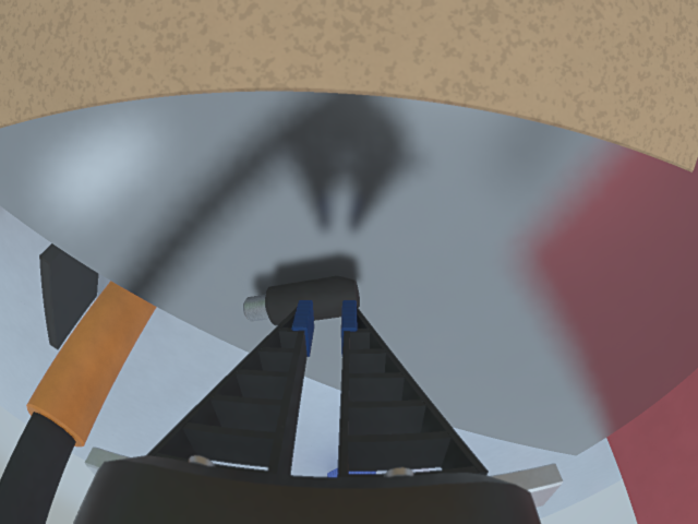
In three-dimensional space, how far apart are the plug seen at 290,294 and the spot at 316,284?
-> 0.012 m
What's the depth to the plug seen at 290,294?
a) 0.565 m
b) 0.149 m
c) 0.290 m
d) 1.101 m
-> b
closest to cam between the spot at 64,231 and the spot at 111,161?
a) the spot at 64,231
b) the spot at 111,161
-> b
